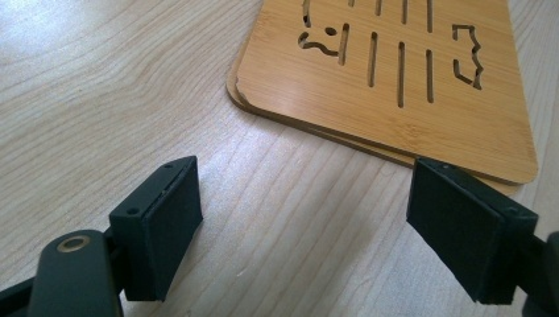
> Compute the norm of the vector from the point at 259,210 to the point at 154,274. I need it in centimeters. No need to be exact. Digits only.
5
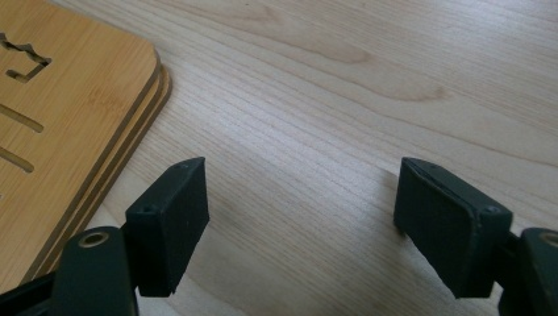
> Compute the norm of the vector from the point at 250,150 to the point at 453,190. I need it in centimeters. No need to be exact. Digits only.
7
